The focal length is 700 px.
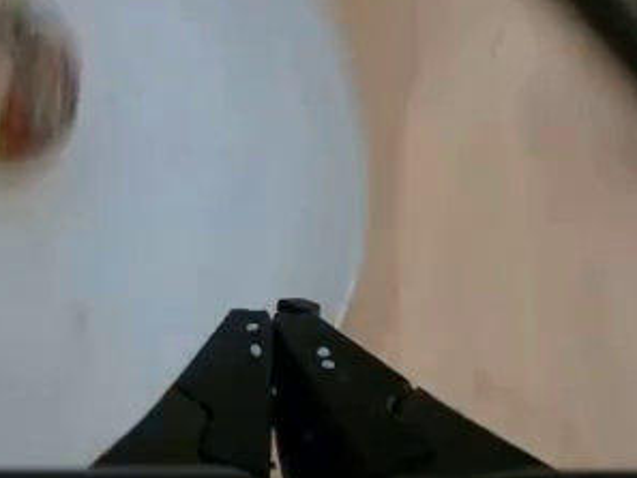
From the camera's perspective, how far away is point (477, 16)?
36.7 cm

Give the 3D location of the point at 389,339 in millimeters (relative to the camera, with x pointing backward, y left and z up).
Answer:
(-227, -21, -32)

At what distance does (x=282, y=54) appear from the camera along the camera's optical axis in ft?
0.692

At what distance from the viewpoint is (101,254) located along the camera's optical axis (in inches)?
5.87

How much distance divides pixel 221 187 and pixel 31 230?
0.190 feet

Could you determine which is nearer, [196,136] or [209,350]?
[209,350]

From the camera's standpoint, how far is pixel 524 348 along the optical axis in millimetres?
292

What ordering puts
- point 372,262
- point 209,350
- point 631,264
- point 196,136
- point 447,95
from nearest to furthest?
point 209,350, point 196,136, point 372,262, point 447,95, point 631,264

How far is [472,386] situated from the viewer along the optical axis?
25.5 centimetres

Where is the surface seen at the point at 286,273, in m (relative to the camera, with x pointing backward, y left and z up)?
(-0.183, 0.009, -0.009)

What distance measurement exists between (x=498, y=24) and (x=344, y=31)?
15.3cm

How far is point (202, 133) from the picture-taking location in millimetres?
185

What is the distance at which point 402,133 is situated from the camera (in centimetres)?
27.3

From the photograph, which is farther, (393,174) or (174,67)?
(393,174)

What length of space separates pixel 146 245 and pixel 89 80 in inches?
1.70

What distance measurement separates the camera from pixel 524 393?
280mm

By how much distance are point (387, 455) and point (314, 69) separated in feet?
0.537

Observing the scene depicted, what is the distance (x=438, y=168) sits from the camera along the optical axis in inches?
11.27

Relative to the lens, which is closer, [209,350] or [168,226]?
[209,350]

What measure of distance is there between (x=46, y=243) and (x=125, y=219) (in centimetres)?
2.2

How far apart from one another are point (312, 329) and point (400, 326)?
5.58 inches

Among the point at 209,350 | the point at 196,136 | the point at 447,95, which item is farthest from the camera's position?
the point at 447,95

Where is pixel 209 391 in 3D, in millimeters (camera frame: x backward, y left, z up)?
(-74, 12, -16)
